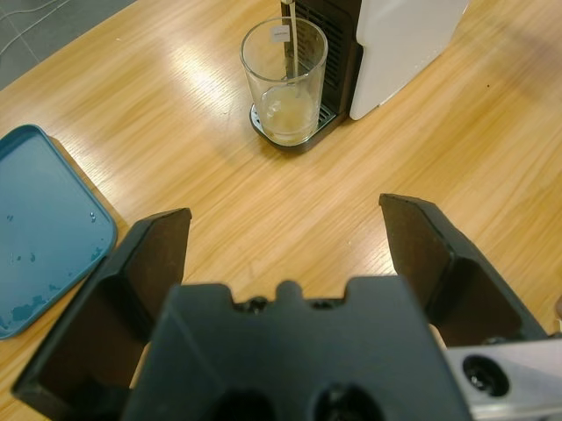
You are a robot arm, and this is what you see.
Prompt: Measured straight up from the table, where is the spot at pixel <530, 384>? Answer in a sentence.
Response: Its height is 21.2 centimeters.

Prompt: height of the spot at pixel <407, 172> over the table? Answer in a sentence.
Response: Its height is 0.0 centimeters.

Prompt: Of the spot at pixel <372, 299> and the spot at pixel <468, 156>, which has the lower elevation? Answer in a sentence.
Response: It's the spot at pixel <468, 156>.

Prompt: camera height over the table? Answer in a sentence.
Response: The camera is at 26.3 centimeters.

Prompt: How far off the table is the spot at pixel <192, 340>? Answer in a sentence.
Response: It's 21.2 centimeters up.

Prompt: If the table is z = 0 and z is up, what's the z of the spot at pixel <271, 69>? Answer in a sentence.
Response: Its height is 6.7 centimeters.

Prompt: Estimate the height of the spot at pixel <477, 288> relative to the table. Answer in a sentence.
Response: Its height is 18.8 centimeters.

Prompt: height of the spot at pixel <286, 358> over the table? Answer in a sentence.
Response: Its height is 21.4 centimeters.

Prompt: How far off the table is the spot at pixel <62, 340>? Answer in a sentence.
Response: It's 20.5 centimeters up.

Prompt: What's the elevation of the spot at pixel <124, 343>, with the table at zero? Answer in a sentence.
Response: It's 18.3 centimeters up.

